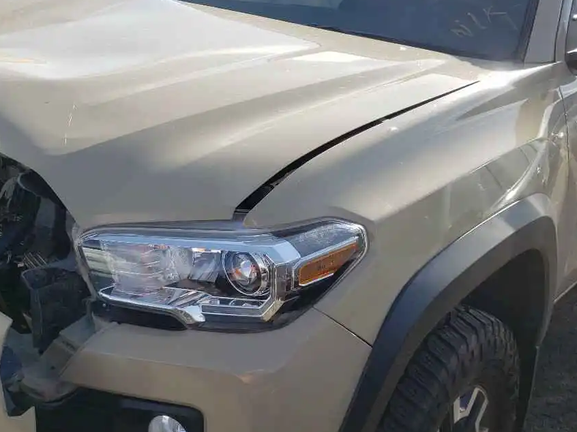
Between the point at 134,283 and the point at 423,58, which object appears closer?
the point at 134,283

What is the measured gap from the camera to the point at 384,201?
1883 millimetres

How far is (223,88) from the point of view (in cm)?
214

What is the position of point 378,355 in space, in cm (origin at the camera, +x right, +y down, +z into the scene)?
(18, 29, 184)

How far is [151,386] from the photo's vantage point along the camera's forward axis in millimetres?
1731

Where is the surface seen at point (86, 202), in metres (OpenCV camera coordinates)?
(-0.41, -0.03, 1.77)

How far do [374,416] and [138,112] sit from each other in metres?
0.84

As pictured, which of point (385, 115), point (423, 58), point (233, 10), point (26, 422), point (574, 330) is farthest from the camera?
point (574, 330)

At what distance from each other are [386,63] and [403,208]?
28.4 inches

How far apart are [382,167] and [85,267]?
67cm

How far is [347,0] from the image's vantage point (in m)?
3.03

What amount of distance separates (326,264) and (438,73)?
899 mm

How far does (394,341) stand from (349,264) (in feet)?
0.63

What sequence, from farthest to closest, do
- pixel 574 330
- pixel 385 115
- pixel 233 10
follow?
1. pixel 574 330
2. pixel 233 10
3. pixel 385 115

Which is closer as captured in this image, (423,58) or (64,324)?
(64,324)

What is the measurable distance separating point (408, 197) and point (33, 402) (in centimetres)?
89

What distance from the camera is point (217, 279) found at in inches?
68.8

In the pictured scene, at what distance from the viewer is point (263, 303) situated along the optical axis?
1.74 meters

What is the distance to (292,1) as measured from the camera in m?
3.14

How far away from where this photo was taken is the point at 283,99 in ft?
6.97

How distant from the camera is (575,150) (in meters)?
2.72

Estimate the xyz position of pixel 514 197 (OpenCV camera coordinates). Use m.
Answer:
(0.58, -0.05, 2.30)

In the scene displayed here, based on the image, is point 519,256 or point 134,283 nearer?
point 134,283
